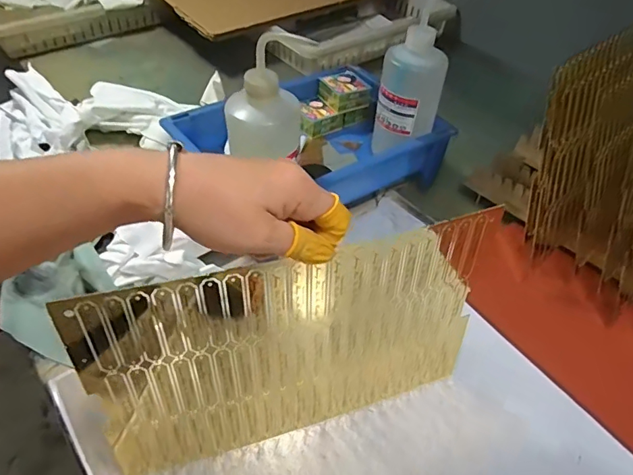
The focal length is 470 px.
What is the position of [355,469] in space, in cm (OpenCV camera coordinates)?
(3.1, 18.8, 38.4)

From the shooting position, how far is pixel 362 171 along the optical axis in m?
0.553

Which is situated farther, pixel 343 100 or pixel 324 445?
pixel 343 100

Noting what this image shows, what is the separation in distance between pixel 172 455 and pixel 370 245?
0.231 metres

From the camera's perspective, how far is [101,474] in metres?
0.371

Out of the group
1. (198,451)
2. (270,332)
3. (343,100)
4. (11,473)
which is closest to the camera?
(270,332)

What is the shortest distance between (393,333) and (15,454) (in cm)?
114.9

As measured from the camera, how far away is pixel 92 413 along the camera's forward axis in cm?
40.3

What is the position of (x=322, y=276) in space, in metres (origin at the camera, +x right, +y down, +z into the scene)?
(0.004, 0.025, 0.303)

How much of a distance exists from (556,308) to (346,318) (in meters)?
0.320

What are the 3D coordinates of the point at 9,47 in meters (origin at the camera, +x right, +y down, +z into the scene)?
(-0.555, -0.343, 0.858)

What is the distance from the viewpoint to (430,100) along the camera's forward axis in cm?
56.5

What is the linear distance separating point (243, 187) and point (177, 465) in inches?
10.06

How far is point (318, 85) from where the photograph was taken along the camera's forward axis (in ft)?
2.264

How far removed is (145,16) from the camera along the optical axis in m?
0.973

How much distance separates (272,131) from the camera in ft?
1.472

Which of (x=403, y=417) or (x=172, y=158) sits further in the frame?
(x=403, y=417)

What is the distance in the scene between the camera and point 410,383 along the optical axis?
0.431m

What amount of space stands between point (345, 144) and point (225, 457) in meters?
0.432

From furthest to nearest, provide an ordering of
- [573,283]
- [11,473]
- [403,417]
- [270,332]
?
[11,473] → [573,283] → [403,417] → [270,332]

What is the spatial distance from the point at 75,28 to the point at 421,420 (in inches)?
36.31

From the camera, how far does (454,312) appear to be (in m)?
0.389

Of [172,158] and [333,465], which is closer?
[172,158]
